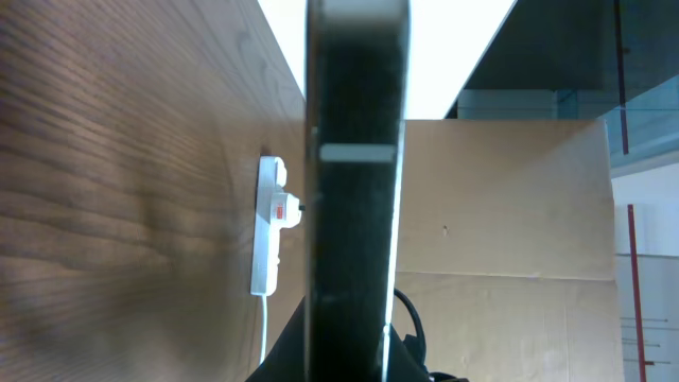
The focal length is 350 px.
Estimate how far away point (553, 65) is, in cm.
238.5
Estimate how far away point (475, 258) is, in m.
0.89
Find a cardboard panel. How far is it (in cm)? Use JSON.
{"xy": [509, 212], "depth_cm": 88.9}
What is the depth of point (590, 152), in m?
0.89
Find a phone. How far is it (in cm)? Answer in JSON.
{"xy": [355, 180], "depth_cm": 5.1}
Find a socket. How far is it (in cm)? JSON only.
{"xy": [270, 223], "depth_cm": 51.5}
